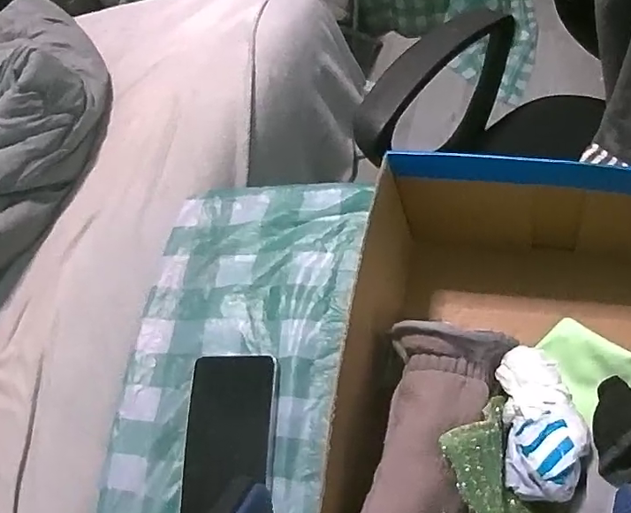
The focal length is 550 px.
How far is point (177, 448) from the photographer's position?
0.401 metres

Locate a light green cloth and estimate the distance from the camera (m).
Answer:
(589, 351), 0.325 m

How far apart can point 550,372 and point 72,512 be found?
718mm

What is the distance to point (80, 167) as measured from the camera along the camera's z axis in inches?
39.35

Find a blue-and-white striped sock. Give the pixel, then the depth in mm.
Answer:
(546,448), 256 mm

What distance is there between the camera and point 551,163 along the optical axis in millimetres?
295

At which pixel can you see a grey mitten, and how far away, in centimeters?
[406, 478], 26.0 centimeters

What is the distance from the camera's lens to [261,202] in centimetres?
49.2

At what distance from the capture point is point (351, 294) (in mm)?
294

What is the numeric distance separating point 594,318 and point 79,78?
995 mm

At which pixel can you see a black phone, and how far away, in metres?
[224, 432], 0.392 metres

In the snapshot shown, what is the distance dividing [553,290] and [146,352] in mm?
338

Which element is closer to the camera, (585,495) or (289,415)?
(585,495)

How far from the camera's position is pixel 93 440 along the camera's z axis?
2.397 feet

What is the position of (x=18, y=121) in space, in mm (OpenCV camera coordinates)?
(-545, -255, 856)

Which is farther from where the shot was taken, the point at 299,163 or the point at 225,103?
the point at 299,163

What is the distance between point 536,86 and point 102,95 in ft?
3.562

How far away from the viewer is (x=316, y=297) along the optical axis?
42.6 centimetres

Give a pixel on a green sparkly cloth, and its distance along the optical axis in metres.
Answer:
(495, 495), 0.258 metres

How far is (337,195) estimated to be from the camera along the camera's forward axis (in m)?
0.469

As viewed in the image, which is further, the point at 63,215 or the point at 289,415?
the point at 63,215

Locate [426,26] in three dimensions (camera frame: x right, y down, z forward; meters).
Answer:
(0.300, -0.704, 1.524)

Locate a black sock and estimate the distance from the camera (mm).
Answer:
[627, 427], 240 mm
